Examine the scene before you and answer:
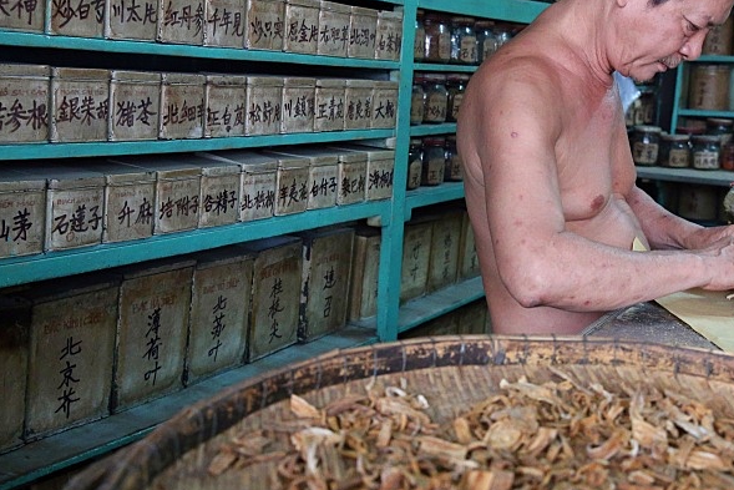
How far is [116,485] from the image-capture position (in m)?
0.69

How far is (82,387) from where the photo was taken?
83.9 inches

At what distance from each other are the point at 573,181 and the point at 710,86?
393 centimetres

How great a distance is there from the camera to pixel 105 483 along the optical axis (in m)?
0.71

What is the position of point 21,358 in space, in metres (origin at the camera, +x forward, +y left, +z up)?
(1.98, 0.72, -0.23)

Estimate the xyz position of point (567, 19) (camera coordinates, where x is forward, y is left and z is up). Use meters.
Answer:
(1.76, -0.40, 0.45)

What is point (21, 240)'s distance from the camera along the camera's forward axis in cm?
183

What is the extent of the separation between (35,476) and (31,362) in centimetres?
24

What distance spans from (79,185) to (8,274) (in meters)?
0.24

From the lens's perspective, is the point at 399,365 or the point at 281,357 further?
the point at 281,357

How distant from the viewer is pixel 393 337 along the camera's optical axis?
308 cm

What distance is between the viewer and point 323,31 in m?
2.53

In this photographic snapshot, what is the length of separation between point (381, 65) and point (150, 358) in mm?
1144

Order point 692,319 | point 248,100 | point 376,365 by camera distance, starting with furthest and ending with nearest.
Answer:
point 248,100 > point 692,319 > point 376,365

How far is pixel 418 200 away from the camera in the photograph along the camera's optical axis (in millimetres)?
3140

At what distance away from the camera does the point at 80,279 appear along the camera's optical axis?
2151mm

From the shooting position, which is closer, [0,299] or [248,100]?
[0,299]

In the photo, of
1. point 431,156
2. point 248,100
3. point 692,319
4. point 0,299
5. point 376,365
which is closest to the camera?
point 376,365

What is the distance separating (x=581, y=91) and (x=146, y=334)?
3.96 ft

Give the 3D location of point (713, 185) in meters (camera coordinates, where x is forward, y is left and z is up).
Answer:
(5.10, -2.02, 0.35)

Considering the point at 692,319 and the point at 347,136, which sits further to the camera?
the point at 347,136

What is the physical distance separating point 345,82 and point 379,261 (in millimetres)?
672

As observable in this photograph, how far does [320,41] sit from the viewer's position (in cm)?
253
